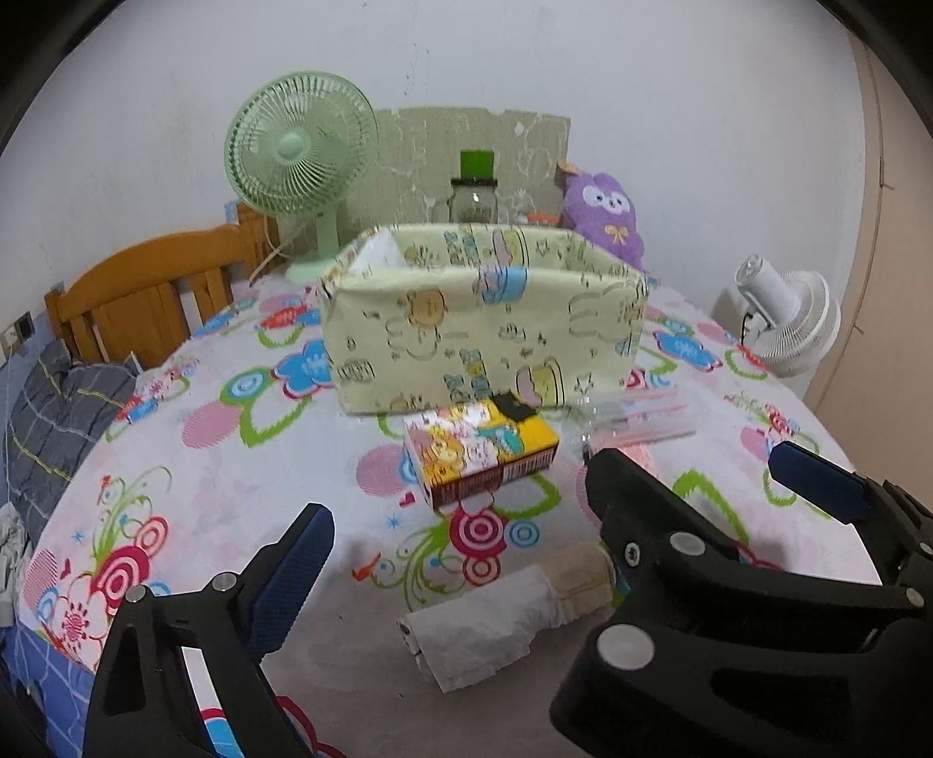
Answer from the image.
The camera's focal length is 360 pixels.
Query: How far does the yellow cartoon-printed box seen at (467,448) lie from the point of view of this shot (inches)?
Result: 7.0 inches.
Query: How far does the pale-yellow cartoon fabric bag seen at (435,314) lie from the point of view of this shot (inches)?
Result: 7.4 inches.
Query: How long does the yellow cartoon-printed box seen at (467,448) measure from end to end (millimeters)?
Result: 75 millimeters.
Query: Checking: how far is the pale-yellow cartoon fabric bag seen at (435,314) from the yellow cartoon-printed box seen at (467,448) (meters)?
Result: 0.073 meters.
